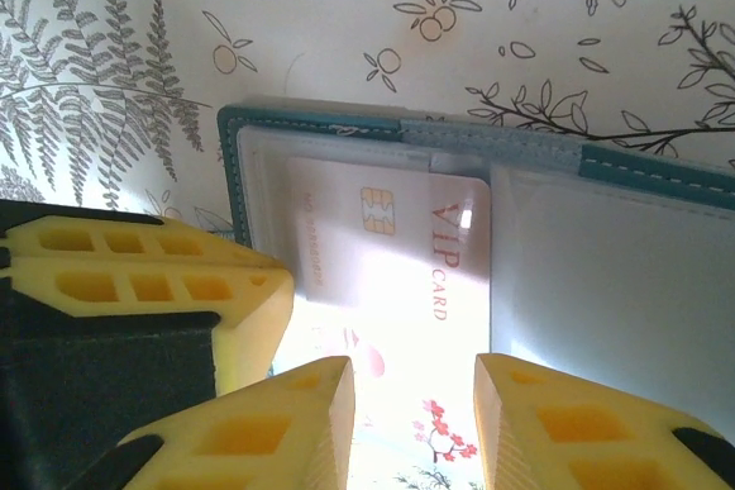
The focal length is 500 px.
In image space, the end effector points at the card holder seen at 650,276 after moving up.
To reach the card holder seen at 650,276, the hand has to go right.
